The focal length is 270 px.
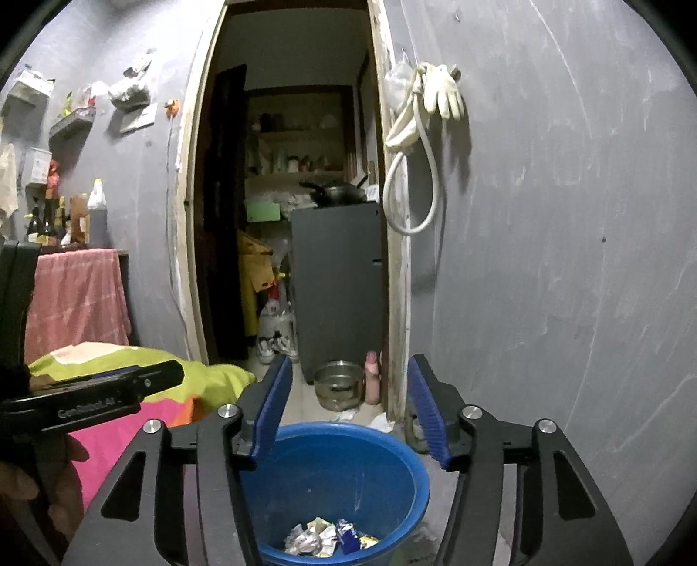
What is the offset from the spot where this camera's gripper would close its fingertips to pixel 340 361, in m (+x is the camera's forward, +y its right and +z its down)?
(1.049, -0.028, 0.282)

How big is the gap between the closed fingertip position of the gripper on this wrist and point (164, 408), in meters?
0.271

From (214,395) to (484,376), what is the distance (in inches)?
23.51

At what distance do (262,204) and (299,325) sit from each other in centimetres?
107.9

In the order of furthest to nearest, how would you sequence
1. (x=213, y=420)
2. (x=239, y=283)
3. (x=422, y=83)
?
(x=239, y=283), (x=422, y=83), (x=213, y=420)

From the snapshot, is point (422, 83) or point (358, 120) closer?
point (422, 83)

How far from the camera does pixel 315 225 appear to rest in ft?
3.722

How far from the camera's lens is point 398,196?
2.647 feet

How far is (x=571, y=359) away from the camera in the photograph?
12.43 inches

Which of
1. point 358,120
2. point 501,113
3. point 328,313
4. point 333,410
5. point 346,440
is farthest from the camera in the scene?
point 358,120

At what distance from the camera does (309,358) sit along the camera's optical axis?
1220 millimetres

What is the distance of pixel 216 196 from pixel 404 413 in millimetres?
1525

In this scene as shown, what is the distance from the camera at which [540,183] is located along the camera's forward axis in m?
0.361

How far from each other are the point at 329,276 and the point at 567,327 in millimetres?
967

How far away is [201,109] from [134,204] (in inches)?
16.50

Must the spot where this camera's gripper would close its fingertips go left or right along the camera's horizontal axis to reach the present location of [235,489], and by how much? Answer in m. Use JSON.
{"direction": "left", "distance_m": 0.027}

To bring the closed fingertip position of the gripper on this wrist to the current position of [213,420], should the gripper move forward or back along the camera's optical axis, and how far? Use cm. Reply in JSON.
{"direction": "back", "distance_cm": 6.2}

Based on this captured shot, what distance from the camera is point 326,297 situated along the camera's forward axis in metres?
1.194

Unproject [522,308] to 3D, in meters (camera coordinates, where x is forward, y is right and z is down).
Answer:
(0.453, 0.354, 0.036)

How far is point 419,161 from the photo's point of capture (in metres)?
0.758

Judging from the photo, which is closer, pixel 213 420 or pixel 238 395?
pixel 213 420

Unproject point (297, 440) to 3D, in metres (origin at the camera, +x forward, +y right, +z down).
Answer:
(0.378, -0.078, 0.243)

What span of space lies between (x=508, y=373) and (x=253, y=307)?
1.552 m

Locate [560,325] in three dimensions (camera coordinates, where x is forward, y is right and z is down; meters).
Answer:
(0.347, 0.368, 0.060)

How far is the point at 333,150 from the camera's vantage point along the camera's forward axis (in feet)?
6.321

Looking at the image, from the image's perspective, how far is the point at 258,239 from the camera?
72.78 inches

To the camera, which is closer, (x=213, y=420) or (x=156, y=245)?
(x=213, y=420)
